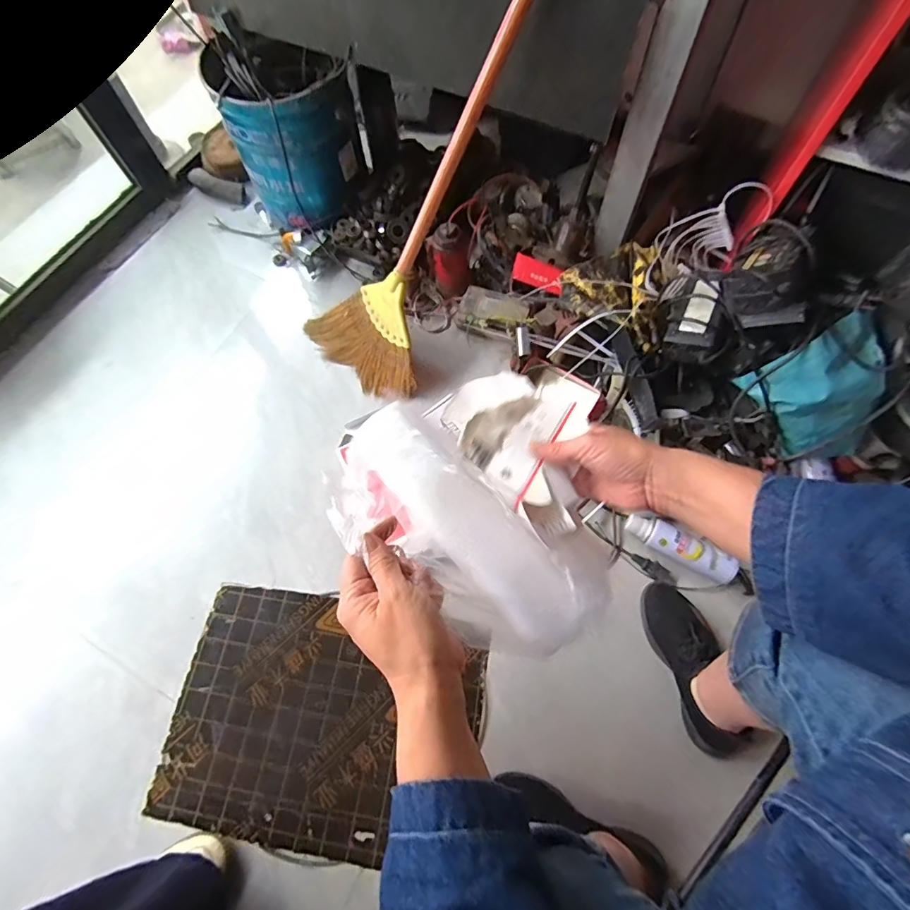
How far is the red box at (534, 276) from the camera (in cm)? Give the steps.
Endpoints: (512, 265), (561, 282)
True size ≈ 10.4 cm
Size in pixels = √((561 − 512)² + (282 − 265)²) = 52 px
Focal length ≈ 470 px
Depth = focal length × true size / size in pixels = 470 × 10.4 / 52 = 94.0 cm
